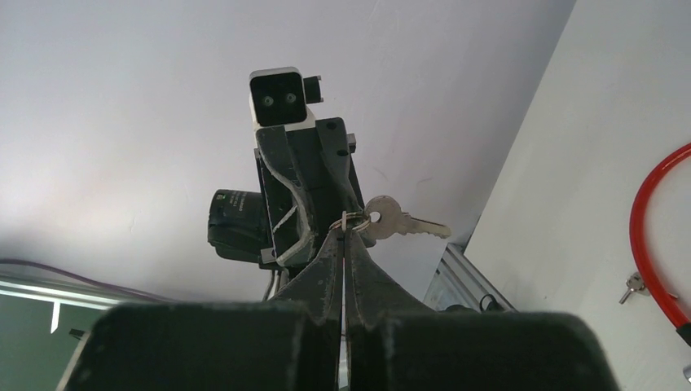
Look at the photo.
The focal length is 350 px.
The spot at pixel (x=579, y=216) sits 49.7 centimeters from the camera.
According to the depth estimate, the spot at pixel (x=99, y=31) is 58.0 centimeters from the camera.
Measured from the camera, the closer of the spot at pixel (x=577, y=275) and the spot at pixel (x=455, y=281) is the spot at pixel (x=577, y=275).
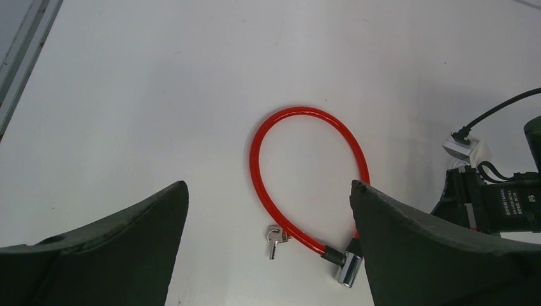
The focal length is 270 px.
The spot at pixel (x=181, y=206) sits 13.8 centimeters from the camera.
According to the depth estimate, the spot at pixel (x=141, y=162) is 33.8 centimeters from the camera.
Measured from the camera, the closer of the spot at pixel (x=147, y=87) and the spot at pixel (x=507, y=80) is the spot at pixel (x=147, y=87).
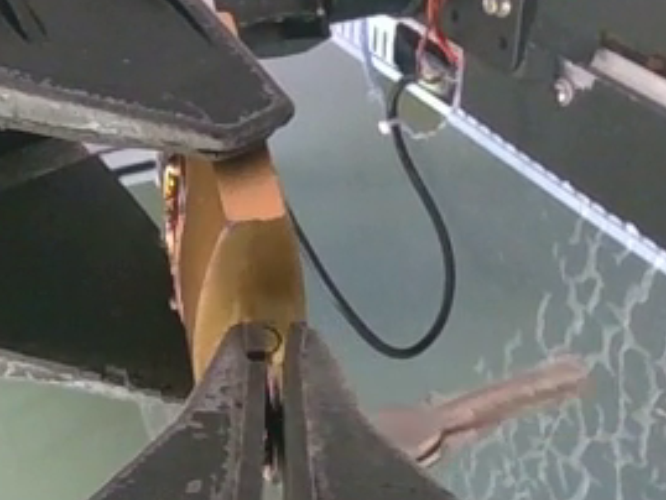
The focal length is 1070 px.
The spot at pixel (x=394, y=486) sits 9.1 centimeters from the camera.
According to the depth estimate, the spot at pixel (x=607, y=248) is 49.0 centimeters from the camera.
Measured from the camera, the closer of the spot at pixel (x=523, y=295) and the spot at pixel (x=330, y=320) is the spot at pixel (x=523, y=295).
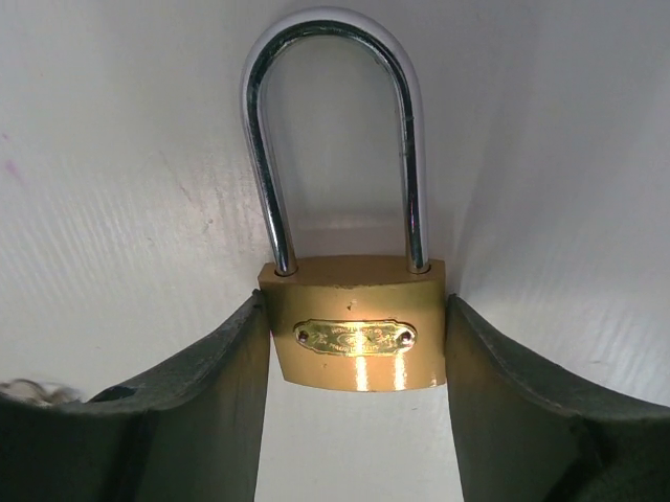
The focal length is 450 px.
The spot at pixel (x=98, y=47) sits 12.1 centimeters from the camera.
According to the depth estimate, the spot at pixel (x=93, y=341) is 18.6 centimeters from the camera.
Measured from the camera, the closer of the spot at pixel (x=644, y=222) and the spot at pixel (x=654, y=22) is the spot at pixel (x=654, y=22).
